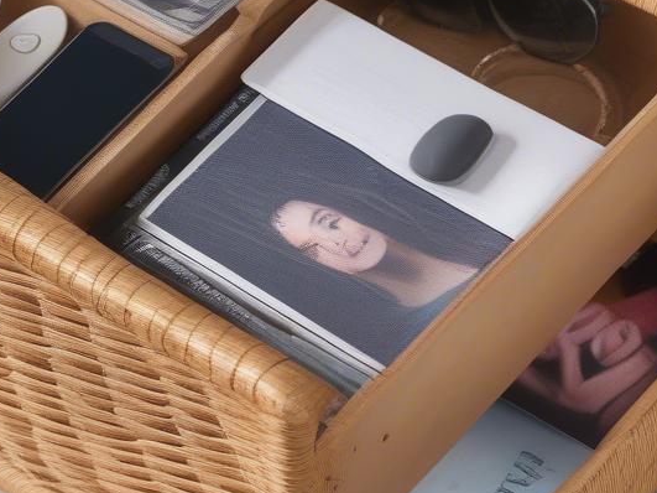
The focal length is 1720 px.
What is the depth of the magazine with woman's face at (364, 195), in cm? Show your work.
Edges: (195, 155), (443, 308)
True size ≈ 15.2 cm
Size in pixels = √((443 - 195)² + (308 - 155)²) = 291 px
Depth = focal length × true size / size in pixels = 1720 × 15.2 / 291 = 89.8 cm
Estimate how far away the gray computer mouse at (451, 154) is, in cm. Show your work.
Edges: (475, 116), (425, 181)
True size ≈ 4.3 cm
Size in pixels = √((475 - 425)² + (181 - 116)²) = 82 px
Depth = focal length × true size / size in pixels = 1720 × 4.3 / 82 = 90.2 cm
